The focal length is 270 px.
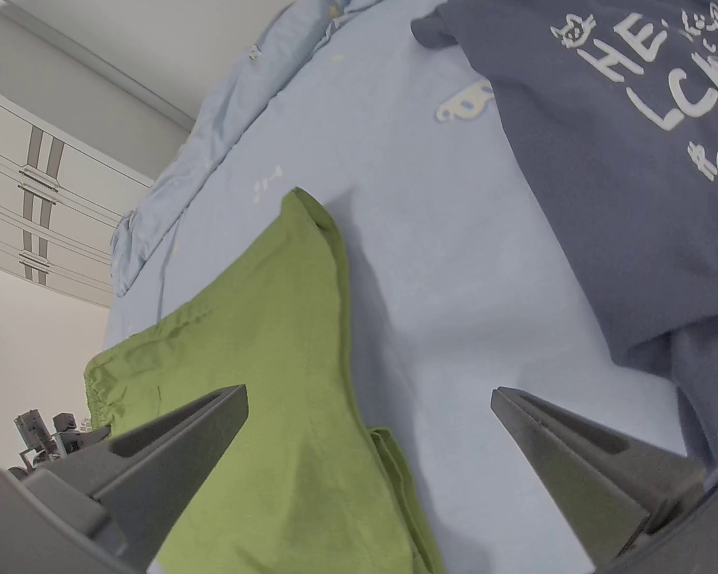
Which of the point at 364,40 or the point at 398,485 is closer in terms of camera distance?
the point at 398,485

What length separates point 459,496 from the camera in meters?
0.098

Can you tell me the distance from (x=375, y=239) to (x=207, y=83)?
1577 mm

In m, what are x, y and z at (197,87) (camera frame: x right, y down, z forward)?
(-0.866, -1.028, 1.059)

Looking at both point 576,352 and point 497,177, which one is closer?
point 576,352

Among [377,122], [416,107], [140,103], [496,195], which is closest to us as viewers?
[496,195]

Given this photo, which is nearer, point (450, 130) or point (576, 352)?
point (576, 352)

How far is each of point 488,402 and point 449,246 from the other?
0.257ft

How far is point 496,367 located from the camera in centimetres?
10.7

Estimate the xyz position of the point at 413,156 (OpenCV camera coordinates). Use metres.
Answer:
(0.037, -0.089, 0.168)

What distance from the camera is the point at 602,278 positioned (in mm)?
85

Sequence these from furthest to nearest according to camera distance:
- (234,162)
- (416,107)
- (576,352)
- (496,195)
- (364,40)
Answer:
(234,162) > (364,40) > (416,107) > (496,195) > (576,352)

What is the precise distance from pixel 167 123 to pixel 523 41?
1.700m

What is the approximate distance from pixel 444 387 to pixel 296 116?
1.151 ft

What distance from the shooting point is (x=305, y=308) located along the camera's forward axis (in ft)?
0.516

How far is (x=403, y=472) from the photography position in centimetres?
11.0

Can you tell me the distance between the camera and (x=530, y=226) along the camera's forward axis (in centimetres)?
11.3

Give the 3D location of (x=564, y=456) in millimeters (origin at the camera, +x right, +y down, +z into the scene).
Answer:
(50, 43, 51)

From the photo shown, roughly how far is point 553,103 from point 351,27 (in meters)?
0.425

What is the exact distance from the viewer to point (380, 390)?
0.137 metres

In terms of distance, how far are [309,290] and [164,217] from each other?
62.9 centimetres

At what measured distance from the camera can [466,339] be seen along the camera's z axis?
0.118 metres

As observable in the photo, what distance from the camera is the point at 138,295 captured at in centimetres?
58.4
